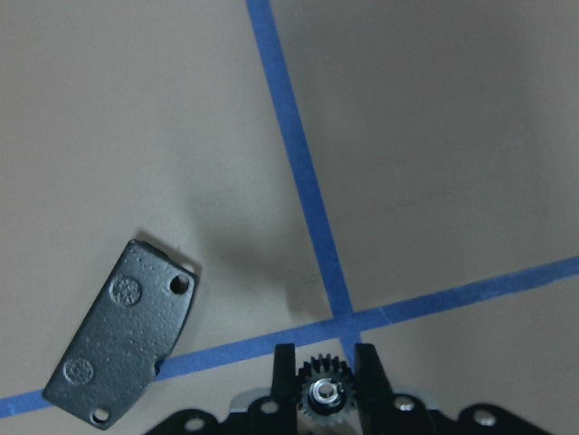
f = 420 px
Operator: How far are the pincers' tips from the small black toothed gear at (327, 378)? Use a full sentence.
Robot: The small black toothed gear at (327, 378) sits 1.0 cm from the gripper's fingertips.
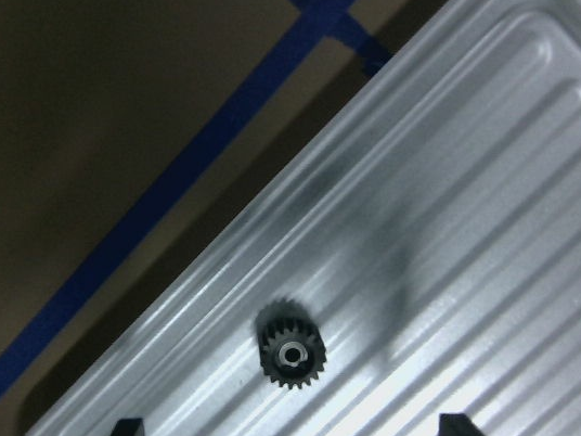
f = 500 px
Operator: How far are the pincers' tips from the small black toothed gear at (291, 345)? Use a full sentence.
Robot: The small black toothed gear at (291, 345) sits 2.6 cm from the gripper's fingertips.
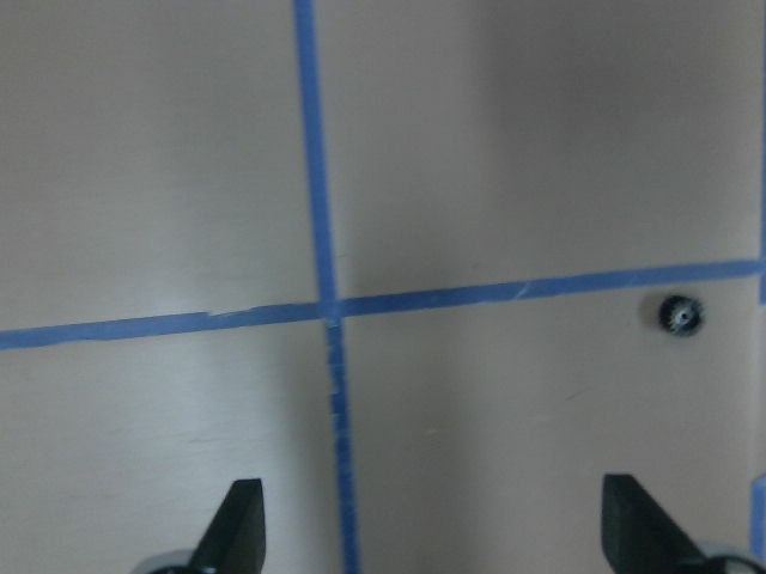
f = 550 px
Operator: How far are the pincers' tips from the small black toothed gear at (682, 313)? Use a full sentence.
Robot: The small black toothed gear at (682, 313) sits 20.8 cm from the gripper's fingertips.
